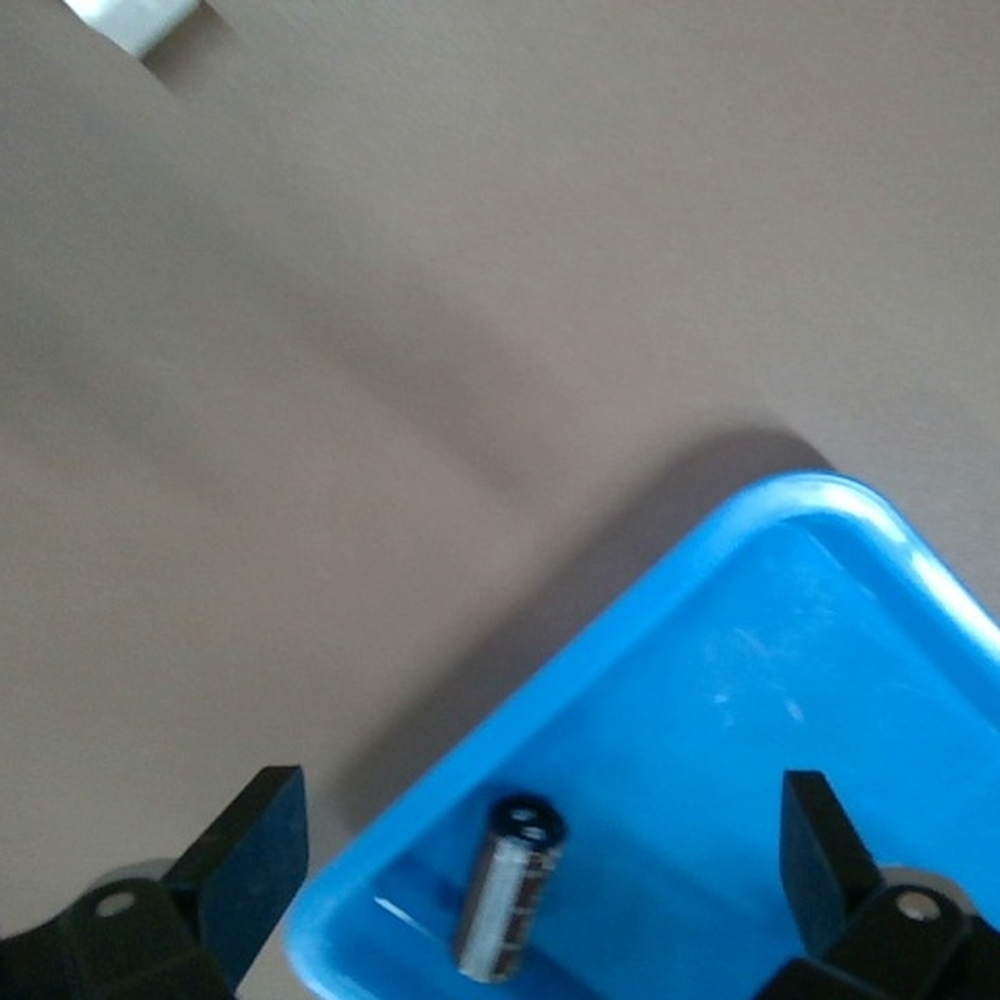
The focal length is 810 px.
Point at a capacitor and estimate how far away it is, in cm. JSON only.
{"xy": [526, 828], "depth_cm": 28.1}
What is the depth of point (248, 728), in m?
0.288
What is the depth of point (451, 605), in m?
0.278
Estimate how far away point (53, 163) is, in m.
0.231
